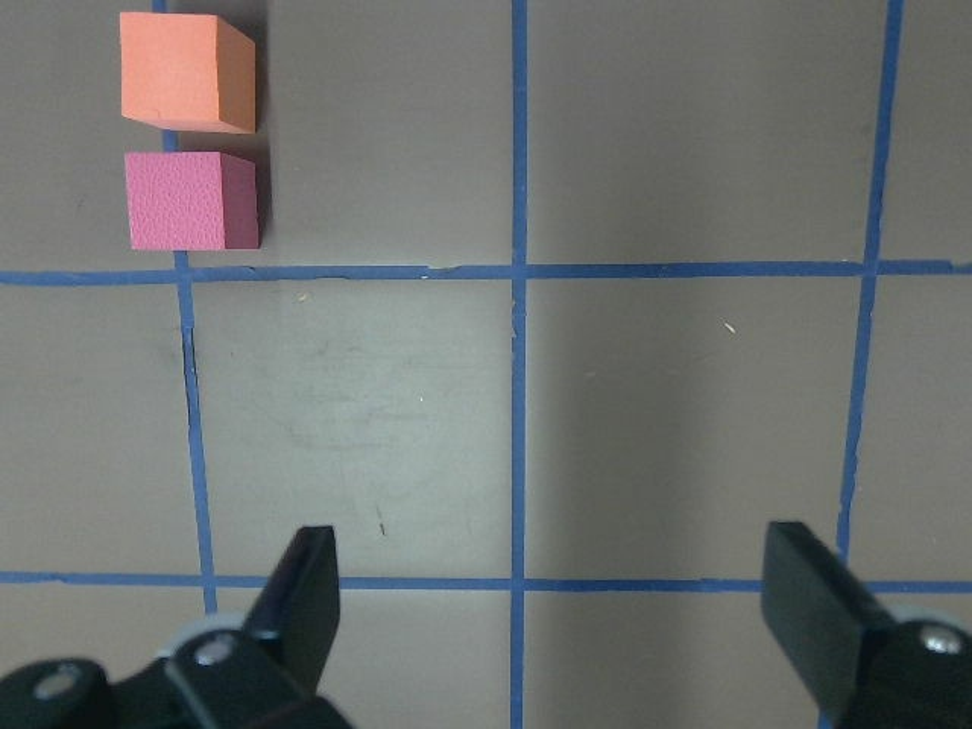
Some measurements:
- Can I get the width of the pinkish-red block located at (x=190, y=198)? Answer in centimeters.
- Around 8 cm
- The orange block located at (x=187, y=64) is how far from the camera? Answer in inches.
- Around 17 in
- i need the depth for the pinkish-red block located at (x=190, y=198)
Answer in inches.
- Around 17 in
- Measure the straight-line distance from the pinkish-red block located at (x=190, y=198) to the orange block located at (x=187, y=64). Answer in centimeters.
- Around 8 cm
